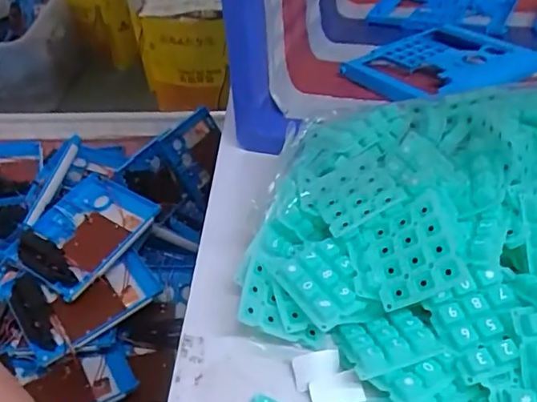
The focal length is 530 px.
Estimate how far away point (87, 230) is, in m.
0.680
